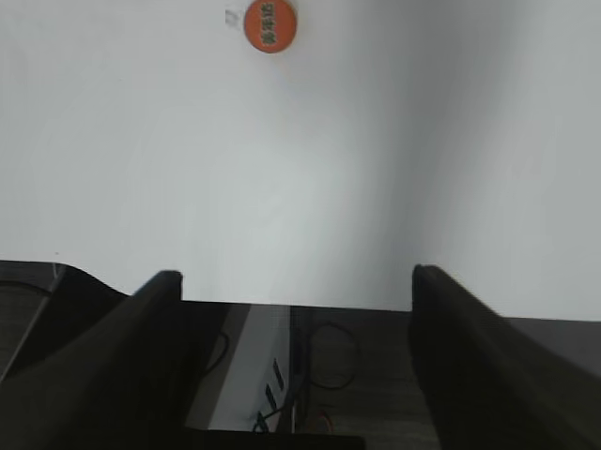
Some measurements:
Farther one, the spot at pixel (417, 436) or the spot at pixel (485, 337)?
Answer:
the spot at pixel (417, 436)
distance from the spot at pixel (400, 432) to the spot at pixel (249, 159)?
Answer:
1.409 m
Tell me how far into the scene the spot at pixel (249, 159) sits, measured from the camera.
Answer:
0.288 m
Next, the distance between the spot at pixel (485, 337) and the spot at pixel (329, 71).
Answer:
0.212 m
How far is the spot at pixel (497, 22) from where the picture was taken?
Answer:
0.254 m
please estimate depth for the spot at pixel (400, 432)
Answer:
1.445 m
